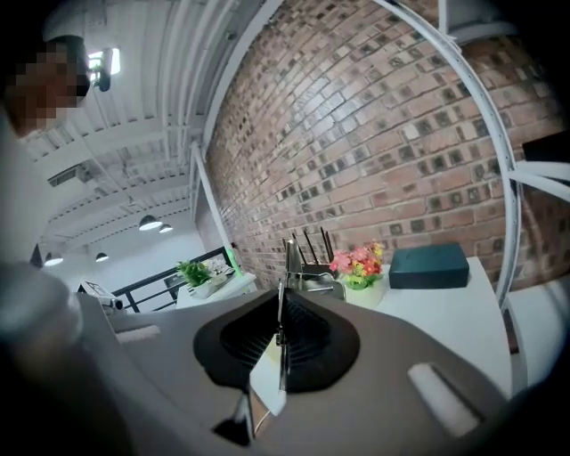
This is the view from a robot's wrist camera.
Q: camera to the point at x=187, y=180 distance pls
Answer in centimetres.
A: Roughly 283.4cm.
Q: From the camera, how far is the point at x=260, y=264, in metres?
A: Roughly 1.376m.
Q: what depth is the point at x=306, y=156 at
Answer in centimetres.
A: Roughly 59.4cm.
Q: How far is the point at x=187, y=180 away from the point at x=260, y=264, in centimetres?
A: Roughly 302.3cm.
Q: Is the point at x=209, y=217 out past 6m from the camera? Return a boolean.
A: False
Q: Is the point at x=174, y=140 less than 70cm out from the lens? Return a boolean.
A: False
